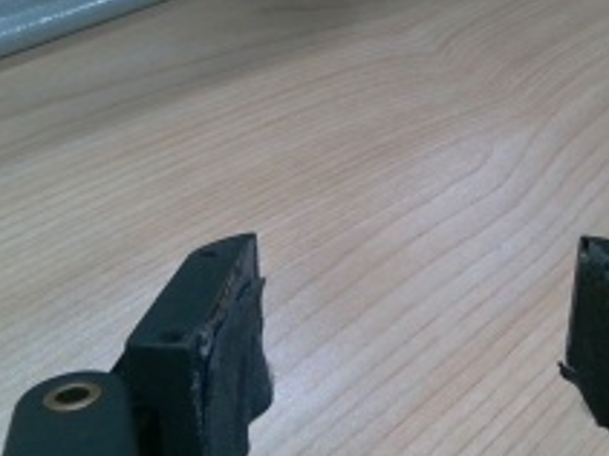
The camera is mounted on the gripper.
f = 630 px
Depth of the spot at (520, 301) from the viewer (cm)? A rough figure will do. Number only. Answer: 19
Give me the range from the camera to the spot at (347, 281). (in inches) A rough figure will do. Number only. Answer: 7
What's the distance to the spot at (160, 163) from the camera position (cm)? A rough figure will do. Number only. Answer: 20
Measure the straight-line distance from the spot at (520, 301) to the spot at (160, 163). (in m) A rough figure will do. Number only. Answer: 0.12
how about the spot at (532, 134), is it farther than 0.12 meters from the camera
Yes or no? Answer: yes
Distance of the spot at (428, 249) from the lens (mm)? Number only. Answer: 198
